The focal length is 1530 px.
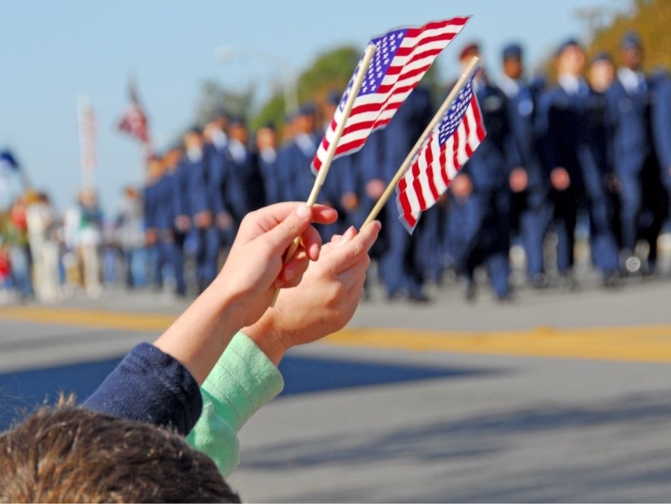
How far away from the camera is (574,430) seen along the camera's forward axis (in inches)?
270

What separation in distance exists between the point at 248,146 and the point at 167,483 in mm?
18972

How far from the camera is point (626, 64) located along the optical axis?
49.4ft

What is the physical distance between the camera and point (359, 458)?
21.4 feet

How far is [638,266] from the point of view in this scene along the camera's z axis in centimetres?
1577

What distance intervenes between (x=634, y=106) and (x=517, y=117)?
48.9 inches

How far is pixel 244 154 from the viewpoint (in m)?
20.0

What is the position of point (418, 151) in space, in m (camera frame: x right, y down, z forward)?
(0.14, -0.17, 2.62)

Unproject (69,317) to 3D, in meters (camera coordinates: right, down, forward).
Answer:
(-3.29, 0.81, 18.97)

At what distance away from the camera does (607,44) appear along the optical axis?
45.3 meters

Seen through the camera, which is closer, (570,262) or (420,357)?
(420,357)

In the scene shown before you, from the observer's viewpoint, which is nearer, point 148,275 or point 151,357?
point 151,357

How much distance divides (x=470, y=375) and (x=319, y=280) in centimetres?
685

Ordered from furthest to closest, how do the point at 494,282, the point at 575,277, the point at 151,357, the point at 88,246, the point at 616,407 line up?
the point at 88,246
the point at 575,277
the point at 494,282
the point at 616,407
the point at 151,357

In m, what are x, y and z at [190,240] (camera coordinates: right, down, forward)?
(-2.05, -0.17, 21.78)

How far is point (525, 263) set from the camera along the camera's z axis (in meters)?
16.1

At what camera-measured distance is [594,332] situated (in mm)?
10578

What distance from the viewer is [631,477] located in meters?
5.71

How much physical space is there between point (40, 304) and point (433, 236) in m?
8.46

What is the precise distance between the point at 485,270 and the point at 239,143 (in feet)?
14.1

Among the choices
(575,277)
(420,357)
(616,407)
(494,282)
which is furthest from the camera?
(575,277)

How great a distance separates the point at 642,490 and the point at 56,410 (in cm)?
421

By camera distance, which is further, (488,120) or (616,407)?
(488,120)
